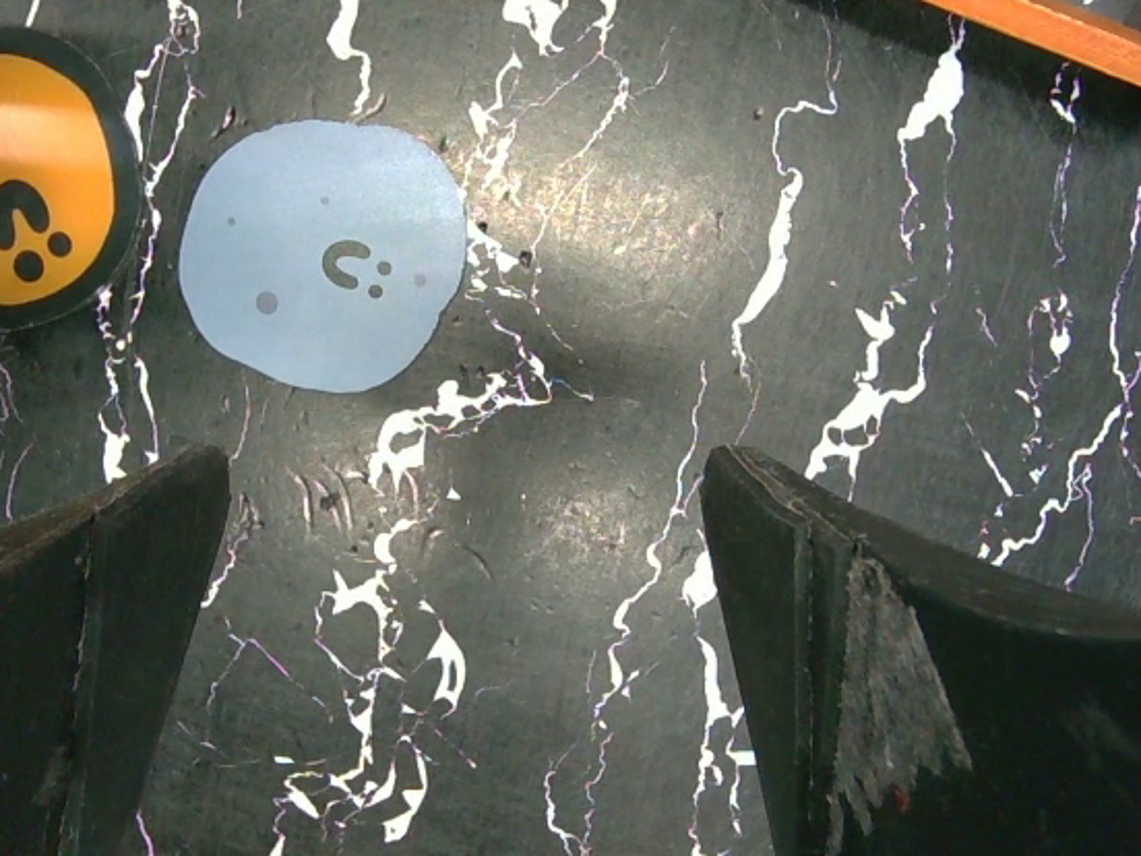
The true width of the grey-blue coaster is 8.6 centimetres.
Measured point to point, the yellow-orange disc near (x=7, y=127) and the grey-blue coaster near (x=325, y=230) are 10.2 centimetres apart.
